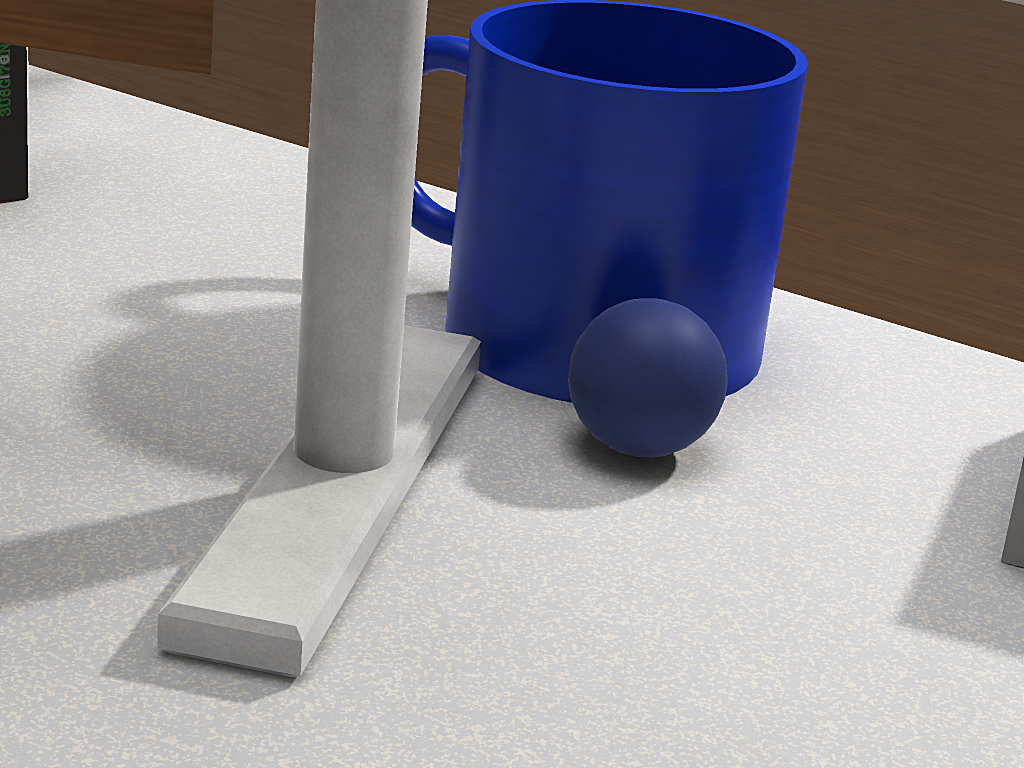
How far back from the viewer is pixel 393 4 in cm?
41.1

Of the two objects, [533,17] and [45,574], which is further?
[533,17]

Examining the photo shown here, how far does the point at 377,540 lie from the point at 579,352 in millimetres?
78

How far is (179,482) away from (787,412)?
0.167 metres

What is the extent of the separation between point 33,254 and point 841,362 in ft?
0.785

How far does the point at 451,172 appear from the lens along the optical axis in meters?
3.342

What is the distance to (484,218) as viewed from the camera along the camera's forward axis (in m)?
0.528

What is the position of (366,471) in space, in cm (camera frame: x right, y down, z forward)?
(-3.3, 2.0, 45.7)

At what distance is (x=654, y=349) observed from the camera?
481 millimetres

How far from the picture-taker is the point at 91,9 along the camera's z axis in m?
0.415

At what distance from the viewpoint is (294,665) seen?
395 mm

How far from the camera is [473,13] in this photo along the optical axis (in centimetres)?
434.2

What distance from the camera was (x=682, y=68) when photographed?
57.7 centimetres

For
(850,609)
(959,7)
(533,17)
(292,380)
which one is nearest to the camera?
(850,609)

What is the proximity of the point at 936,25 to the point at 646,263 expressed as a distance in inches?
169.52

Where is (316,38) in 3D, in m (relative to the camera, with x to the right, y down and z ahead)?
(-0.041, -0.073, 0.421)

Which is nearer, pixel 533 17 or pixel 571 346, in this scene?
pixel 571 346
